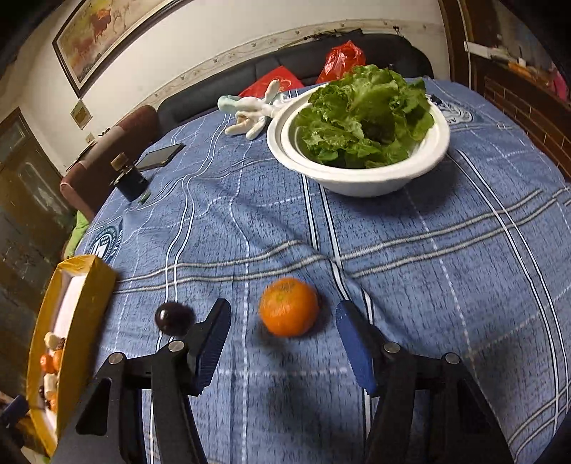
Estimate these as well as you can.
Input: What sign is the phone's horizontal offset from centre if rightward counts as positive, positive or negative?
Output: negative
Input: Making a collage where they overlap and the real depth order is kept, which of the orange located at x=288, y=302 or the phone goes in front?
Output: the orange
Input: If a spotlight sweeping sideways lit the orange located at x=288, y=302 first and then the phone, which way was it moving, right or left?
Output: left
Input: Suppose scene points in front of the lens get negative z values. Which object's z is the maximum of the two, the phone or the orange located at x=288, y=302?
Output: the orange
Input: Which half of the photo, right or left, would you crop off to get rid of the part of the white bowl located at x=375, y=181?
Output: right
